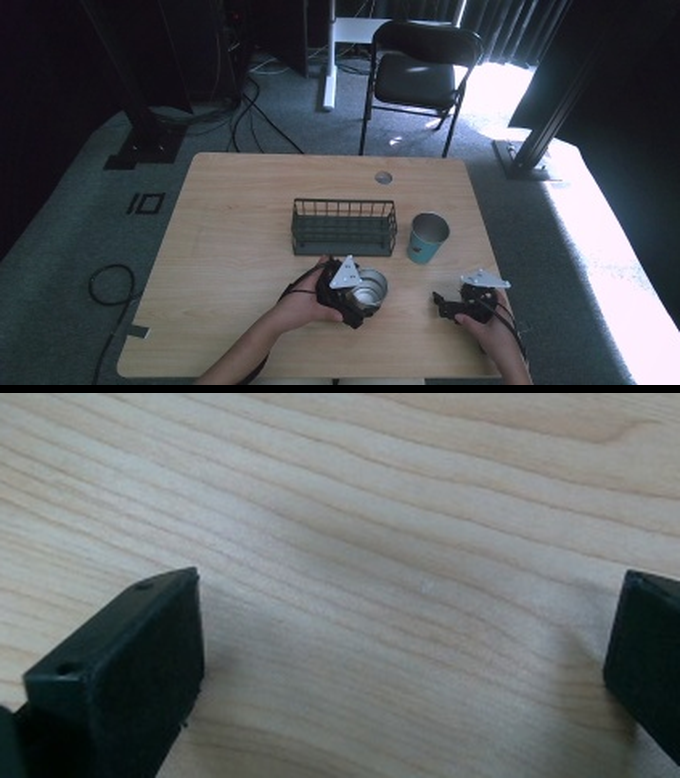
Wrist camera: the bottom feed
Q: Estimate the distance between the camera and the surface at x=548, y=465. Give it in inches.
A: 4.9 inches
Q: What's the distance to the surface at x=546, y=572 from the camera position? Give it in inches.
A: 4.4 inches
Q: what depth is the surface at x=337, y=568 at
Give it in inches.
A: 4.5 inches
